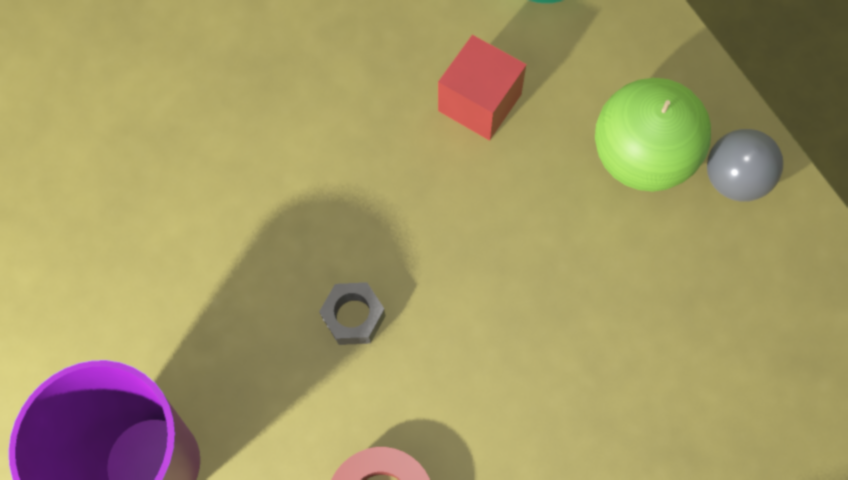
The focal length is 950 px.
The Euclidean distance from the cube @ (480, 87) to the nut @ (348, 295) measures 14.5 centimeters.
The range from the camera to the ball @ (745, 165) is 53.8 centimeters.
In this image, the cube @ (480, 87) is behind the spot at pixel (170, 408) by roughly 11.5 centimeters.
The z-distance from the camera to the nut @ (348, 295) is 54.7 centimeters.
